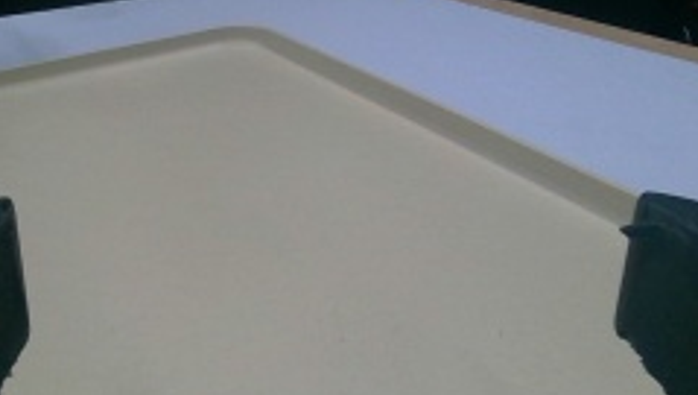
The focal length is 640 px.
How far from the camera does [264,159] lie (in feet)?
0.984

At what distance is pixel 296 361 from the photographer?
0.620ft

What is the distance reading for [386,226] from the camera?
9.96 inches

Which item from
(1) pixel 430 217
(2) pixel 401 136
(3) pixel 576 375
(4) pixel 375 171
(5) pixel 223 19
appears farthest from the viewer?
(5) pixel 223 19

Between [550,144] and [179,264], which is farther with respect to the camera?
[550,144]

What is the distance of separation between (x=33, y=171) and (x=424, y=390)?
0.695ft

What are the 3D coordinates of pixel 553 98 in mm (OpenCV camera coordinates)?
(115, -57, 378)

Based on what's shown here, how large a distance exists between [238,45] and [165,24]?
9.5 cm

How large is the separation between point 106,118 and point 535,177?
0.732 feet

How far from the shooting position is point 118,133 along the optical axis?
324mm

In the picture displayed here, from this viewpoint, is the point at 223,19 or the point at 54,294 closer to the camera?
the point at 54,294

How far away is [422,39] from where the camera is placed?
47.2cm

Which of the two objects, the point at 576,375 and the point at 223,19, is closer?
the point at 576,375

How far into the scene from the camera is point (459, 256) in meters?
0.237

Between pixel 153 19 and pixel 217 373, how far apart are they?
1.343 feet

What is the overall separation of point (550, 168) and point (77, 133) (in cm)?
23.4

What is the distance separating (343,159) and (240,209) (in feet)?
0.203

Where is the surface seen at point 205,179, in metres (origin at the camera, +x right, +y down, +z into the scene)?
(-0.065, -0.008, 0.283)

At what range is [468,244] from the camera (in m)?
0.244

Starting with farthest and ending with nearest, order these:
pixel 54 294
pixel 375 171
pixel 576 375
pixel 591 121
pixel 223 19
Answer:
pixel 223 19 → pixel 591 121 → pixel 375 171 → pixel 54 294 → pixel 576 375

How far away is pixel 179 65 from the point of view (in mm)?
412

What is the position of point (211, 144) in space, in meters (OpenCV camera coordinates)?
(-0.069, -0.026, 0.312)

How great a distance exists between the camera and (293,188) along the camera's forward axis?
27.7cm
